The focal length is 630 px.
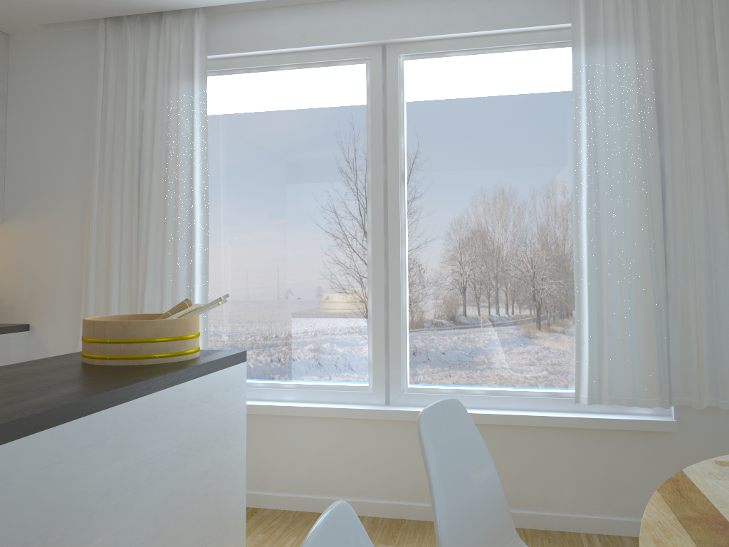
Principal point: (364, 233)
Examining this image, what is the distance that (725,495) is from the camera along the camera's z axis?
55.4 inches

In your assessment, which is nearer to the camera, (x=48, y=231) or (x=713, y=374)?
(x=713, y=374)

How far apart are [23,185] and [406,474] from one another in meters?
2.77

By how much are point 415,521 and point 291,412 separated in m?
0.82

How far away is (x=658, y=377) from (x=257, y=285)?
2.06 m

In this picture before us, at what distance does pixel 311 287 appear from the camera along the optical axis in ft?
11.3

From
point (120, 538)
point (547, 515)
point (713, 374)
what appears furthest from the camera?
point (547, 515)

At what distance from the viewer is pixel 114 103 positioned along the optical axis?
3.62 meters

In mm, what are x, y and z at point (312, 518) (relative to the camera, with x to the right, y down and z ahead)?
(-260, 1434, 3169)

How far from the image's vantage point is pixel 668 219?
2.90 metres

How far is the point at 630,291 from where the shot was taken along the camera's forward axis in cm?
291

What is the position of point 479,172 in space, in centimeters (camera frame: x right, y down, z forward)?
(60, -32, 328)

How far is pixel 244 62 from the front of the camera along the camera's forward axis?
3572 millimetres

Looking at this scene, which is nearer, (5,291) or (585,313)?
(585,313)

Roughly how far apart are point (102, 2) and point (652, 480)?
12.1 feet

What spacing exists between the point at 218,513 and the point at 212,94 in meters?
2.37

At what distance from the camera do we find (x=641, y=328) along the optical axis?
2.87 m

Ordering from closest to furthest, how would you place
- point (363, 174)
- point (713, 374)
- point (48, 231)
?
point (713, 374)
point (363, 174)
point (48, 231)

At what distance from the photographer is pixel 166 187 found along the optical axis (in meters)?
3.46

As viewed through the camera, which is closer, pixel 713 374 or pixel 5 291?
pixel 713 374

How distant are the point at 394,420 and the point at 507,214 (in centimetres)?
120

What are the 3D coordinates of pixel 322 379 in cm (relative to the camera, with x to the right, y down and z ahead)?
(-22, 78, 340)

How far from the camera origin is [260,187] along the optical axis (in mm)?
3541
